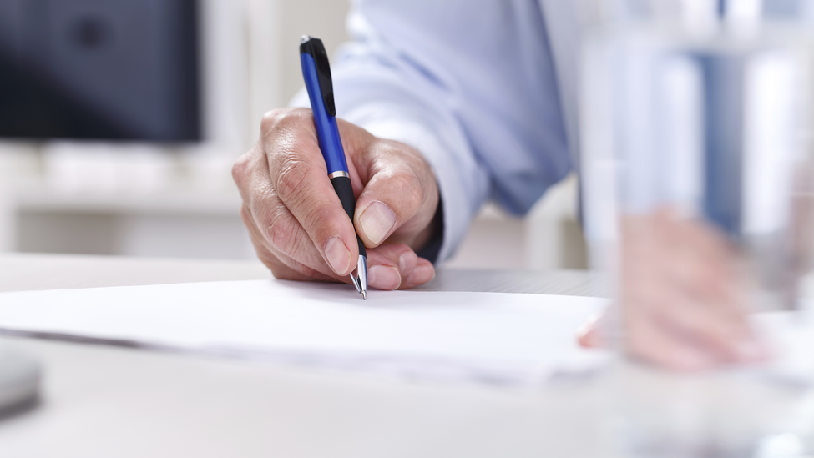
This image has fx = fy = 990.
Does the black pen clip at (x=321, y=69) fall at a range of less than 300 mm from the camera?
1) Yes 2) No
-> 2
How far back from the lens is the pen barrel at (x=323, y=118)?
1) 491 mm 2) 298 mm
-> 1
Depth reading at the black pen grip at (x=347, y=203)?
1) 467 mm 2) 777 mm
-> 1
Say the depth of the blue pen at (x=330, y=138).
1) 487 mm 2) 682 mm
-> 1
